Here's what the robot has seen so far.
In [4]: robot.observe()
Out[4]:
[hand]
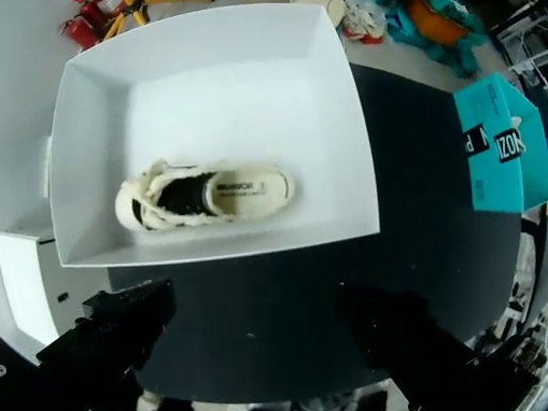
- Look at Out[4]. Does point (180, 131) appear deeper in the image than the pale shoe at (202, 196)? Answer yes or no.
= yes
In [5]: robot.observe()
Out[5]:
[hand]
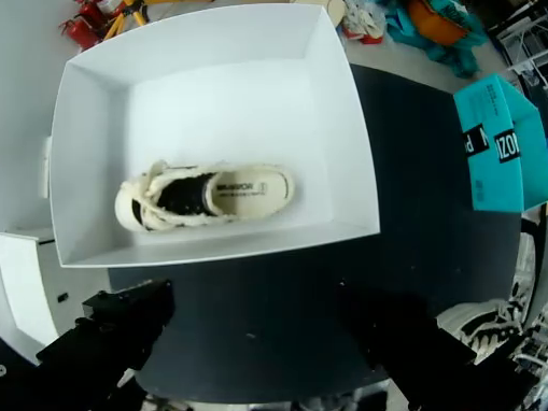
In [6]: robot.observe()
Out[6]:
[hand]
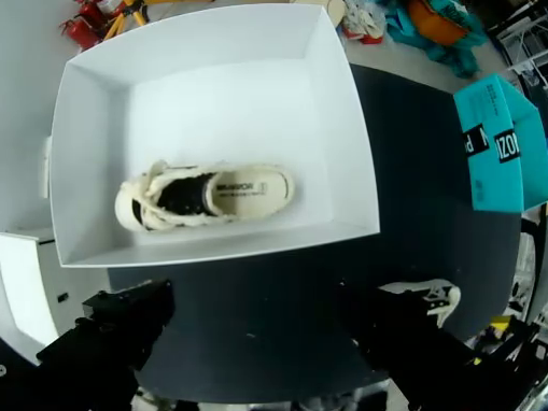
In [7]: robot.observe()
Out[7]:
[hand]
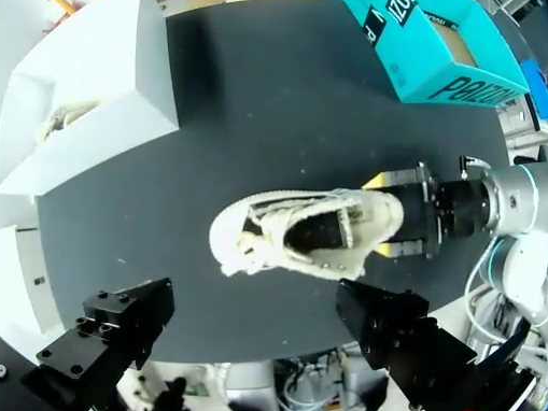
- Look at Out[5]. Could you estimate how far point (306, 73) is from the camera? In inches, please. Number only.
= 13.5
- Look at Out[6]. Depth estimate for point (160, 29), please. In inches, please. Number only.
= 8.0
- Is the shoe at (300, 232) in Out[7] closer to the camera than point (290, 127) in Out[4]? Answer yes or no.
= yes
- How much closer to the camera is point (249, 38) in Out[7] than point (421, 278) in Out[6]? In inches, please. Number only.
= 2.1
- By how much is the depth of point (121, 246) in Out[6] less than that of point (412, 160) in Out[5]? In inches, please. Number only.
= 2.3
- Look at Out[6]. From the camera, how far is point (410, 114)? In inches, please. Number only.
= 14.6
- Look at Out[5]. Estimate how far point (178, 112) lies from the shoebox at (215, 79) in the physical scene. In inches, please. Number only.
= 3.3
